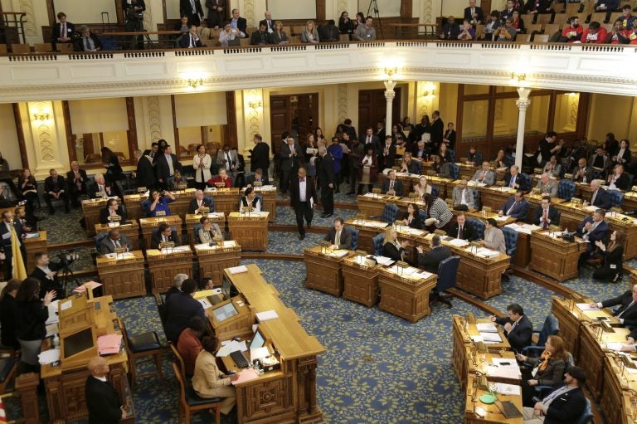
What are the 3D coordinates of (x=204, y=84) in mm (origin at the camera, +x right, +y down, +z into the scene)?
(-3072, -3441, 16906)

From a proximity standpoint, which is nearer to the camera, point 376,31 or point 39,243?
point 39,243

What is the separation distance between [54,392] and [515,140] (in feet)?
58.9

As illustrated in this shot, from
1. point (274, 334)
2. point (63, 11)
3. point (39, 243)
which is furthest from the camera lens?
point (63, 11)

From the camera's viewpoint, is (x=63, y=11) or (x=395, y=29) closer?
(x=63, y=11)

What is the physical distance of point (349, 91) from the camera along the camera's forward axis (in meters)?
21.4

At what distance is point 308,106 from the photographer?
69.9ft

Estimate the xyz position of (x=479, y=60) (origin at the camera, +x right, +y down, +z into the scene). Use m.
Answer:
(4.44, -4.18, 17.28)

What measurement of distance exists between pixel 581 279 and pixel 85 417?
9.06 m

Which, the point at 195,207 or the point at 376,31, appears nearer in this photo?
the point at 195,207

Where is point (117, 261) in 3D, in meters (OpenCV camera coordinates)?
(-3.60, 0.89, 11.22)

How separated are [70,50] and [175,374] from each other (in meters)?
10.7

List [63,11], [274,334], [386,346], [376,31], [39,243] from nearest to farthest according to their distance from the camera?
1. [274,334]
2. [386,346]
3. [39,243]
4. [63,11]
5. [376,31]

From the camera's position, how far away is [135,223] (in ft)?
43.7

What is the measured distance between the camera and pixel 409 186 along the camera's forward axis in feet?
53.3

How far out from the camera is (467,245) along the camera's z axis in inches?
461

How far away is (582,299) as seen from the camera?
9367mm

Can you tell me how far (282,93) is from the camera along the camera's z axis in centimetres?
2072

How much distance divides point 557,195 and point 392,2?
32.3 ft

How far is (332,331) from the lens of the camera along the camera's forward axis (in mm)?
10219

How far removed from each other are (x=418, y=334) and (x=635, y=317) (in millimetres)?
3157

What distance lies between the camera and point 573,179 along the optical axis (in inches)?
608

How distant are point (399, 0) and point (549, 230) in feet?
39.8
